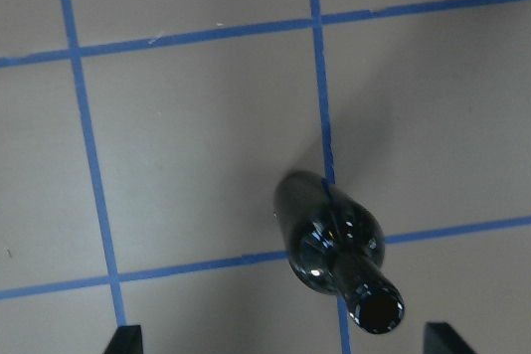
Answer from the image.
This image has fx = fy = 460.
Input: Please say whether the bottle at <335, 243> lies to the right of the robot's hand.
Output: yep
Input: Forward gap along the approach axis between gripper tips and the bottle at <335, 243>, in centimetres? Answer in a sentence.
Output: The axial distance from the jaws to the bottle at <335, 243> is 15.0 centimetres.
